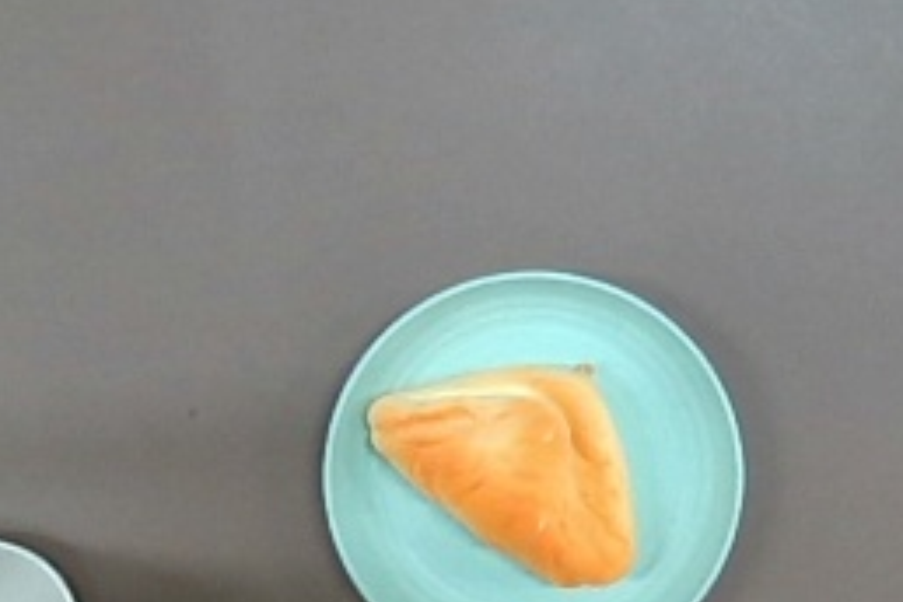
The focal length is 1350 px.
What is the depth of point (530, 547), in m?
0.632
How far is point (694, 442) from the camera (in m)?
0.652
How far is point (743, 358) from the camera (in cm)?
65.8
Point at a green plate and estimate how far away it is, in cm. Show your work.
Pixel: (449, 593)
Opposite edges: (323, 477), (743, 477)
Size in the image = 743 - 323 = 420 px
True size: about 20.1 cm
Distance = focal length * true size / size in the image = 1350 * 20.1 / 420 = 64.6 cm
